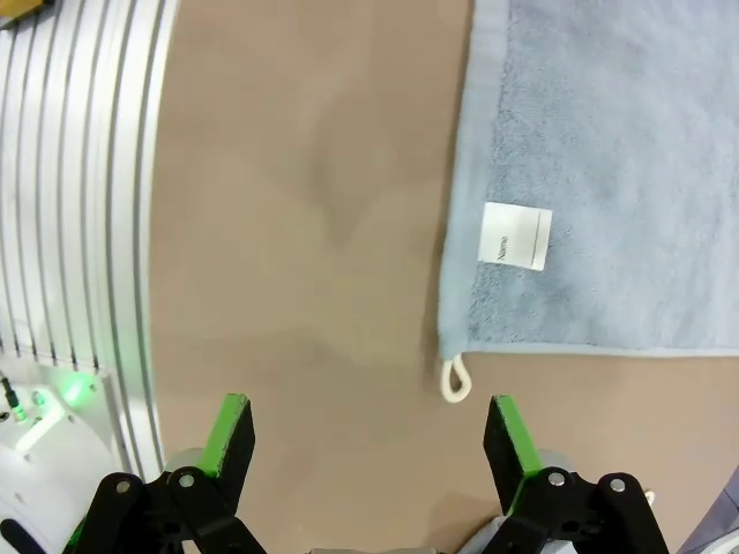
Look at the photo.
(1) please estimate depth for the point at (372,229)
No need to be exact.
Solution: roughly 0.20 m
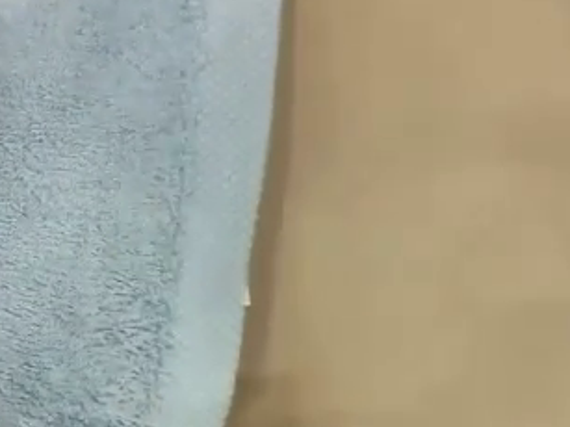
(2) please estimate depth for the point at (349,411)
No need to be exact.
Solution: roughly 0.18 m
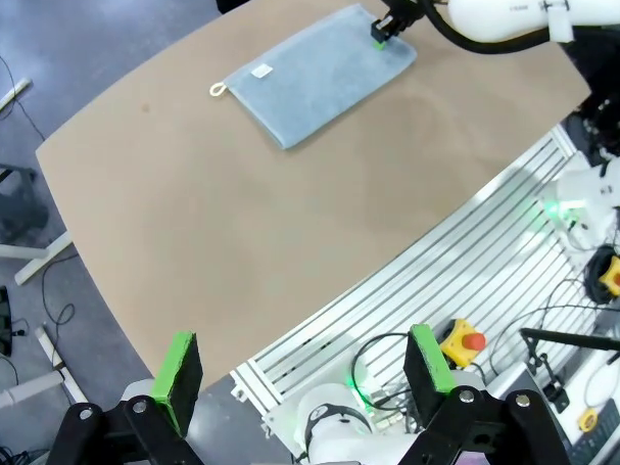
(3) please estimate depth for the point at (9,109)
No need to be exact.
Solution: roughly 1.51 m
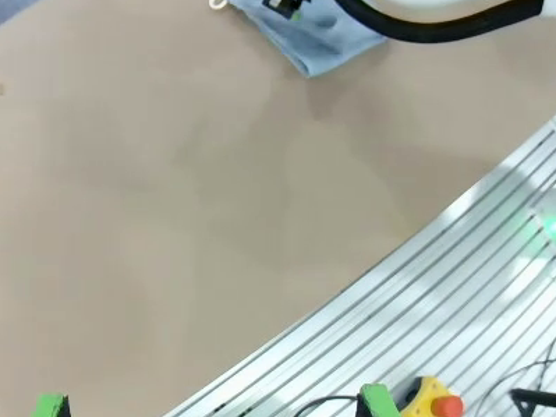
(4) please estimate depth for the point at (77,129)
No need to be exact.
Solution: roughly 0.63 m
